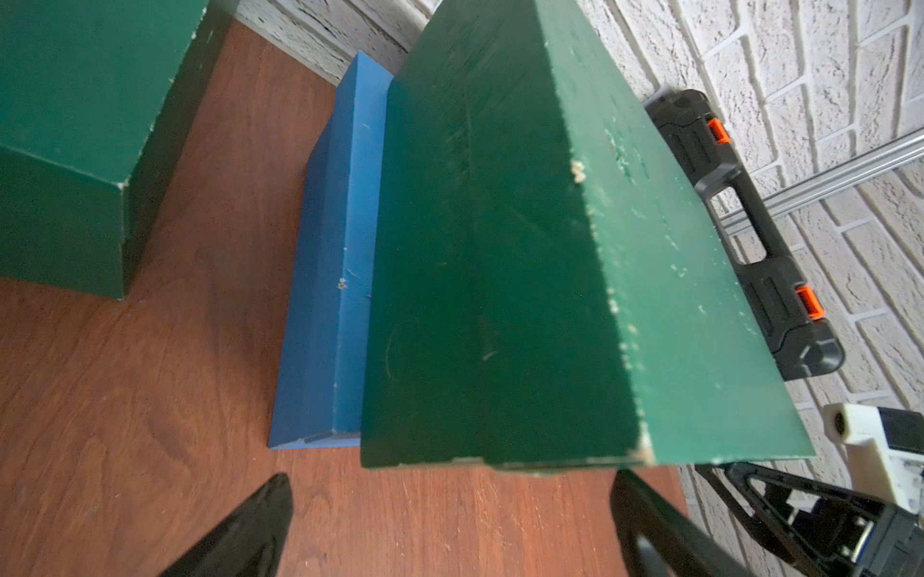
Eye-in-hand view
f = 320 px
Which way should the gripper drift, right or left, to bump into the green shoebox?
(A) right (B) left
B

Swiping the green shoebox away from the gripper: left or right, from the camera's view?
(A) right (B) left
B

